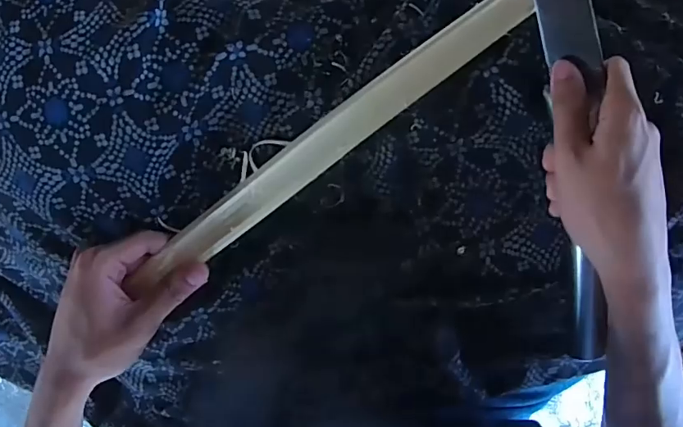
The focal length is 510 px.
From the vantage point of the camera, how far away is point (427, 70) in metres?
0.280

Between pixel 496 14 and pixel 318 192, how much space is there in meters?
0.163

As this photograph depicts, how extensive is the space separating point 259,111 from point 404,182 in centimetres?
10.4

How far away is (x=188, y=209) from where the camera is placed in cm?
32.3

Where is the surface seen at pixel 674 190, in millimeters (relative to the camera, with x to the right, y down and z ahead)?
(206, -11, 264)

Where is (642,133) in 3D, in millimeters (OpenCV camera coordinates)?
(164, -42, 236)

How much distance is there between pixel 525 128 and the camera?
304 millimetres

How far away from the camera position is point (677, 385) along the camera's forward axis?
0.823ft

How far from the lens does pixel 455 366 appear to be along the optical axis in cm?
34.8

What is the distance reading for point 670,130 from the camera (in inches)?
10.26

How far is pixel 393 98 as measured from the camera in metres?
0.284

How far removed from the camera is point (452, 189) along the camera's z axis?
12.99 inches

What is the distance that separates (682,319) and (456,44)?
0.264 meters

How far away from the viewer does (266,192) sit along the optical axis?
0.302m

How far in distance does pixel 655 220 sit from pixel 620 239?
0.082 ft

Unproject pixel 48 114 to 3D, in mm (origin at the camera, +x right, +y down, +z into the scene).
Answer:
(-183, -59, 272)
